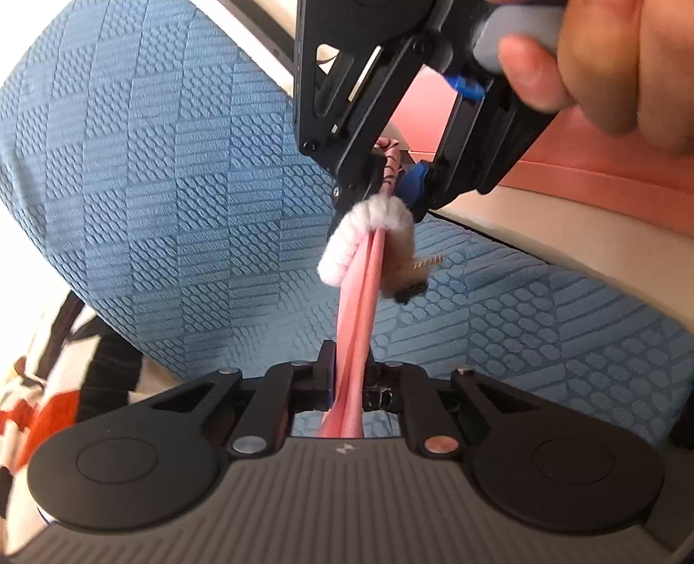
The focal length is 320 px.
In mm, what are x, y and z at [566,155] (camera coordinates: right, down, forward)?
(177, -105, 209)

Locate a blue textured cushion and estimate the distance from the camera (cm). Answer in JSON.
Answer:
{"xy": [151, 182], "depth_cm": 32.3}

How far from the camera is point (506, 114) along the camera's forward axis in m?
0.11

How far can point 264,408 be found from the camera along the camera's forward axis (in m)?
0.08

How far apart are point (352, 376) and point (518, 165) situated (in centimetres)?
26.9

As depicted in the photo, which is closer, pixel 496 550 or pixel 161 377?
pixel 496 550

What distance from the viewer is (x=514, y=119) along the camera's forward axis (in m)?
0.11

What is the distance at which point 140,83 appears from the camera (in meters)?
0.28

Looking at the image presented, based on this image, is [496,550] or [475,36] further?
[475,36]

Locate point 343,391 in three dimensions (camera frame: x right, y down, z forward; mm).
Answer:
(0, 36, 112)

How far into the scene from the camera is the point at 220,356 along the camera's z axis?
410mm

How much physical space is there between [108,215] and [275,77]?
254 mm

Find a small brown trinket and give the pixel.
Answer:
(403,269)

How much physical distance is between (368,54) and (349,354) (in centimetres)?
10.6

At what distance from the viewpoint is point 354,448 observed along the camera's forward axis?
63 millimetres

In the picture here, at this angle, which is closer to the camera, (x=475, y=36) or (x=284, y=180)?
(x=475, y=36)

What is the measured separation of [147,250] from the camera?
34.5 cm

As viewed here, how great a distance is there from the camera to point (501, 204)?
0.971 feet

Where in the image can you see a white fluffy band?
[363,231]

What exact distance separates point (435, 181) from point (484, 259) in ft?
0.43
